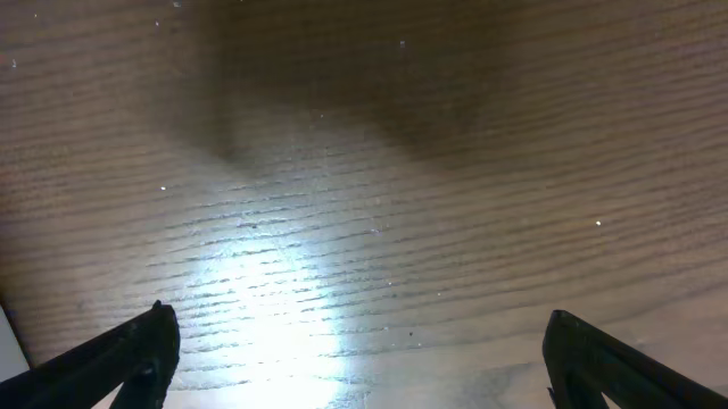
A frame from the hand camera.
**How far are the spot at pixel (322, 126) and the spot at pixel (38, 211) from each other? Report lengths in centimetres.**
11.5 centimetres

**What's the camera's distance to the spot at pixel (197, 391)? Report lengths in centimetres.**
16.7 centimetres

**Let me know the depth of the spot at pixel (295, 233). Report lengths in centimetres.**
15.1 centimetres

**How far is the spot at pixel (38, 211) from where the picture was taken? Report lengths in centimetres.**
14.1 centimetres

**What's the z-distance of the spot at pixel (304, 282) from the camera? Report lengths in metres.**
0.156 metres

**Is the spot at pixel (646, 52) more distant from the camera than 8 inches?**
no

